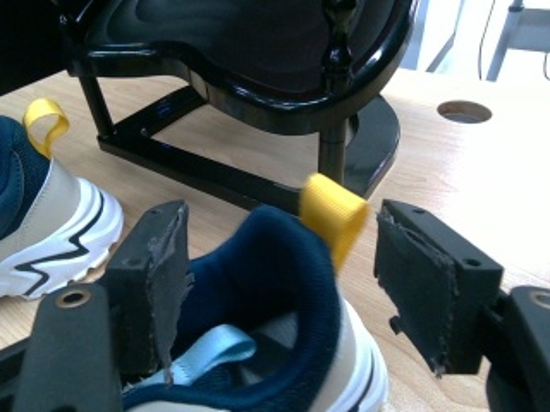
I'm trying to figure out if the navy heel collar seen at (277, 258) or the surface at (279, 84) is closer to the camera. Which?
navy heel collar seen at (277, 258)

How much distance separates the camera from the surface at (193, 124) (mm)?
398

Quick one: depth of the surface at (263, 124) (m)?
0.211

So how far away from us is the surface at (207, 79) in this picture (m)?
0.229

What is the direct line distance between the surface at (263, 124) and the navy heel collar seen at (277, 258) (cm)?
10.3

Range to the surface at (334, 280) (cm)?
12.0

